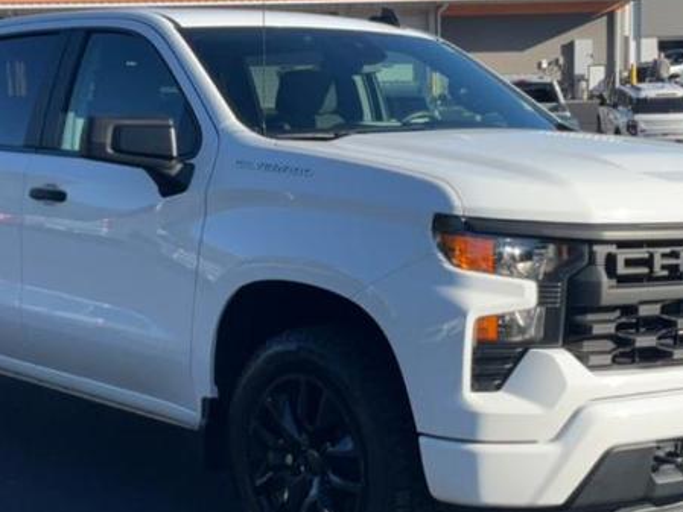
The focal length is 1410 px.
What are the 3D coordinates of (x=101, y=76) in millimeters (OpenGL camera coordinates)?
(-1002, 749, -5833)

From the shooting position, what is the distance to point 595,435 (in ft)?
13.6

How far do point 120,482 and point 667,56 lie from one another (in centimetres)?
6107

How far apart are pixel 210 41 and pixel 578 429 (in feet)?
7.52

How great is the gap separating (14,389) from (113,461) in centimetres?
173

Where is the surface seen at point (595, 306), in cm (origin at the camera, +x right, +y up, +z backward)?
(75, -15, -421)

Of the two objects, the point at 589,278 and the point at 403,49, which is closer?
the point at 589,278

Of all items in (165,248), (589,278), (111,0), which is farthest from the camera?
(111,0)

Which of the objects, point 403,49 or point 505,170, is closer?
point 505,170

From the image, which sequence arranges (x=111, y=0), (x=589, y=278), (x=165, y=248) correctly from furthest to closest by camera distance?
(x=111, y=0) → (x=165, y=248) → (x=589, y=278)

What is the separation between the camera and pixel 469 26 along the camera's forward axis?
4934cm

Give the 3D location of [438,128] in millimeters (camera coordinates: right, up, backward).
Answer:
(382, 502, -5547)

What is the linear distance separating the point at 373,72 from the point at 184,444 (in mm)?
2210

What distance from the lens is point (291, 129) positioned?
5217mm

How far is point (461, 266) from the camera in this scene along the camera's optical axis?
4.20m

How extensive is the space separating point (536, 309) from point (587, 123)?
3369 centimetres

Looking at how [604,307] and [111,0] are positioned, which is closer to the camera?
[604,307]

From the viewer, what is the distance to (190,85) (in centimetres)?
527

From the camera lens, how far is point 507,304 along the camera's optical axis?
13.6 feet

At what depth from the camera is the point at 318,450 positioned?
471 cm

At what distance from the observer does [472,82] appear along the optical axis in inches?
242

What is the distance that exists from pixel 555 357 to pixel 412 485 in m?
0.63

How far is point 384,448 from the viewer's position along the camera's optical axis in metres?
4.39
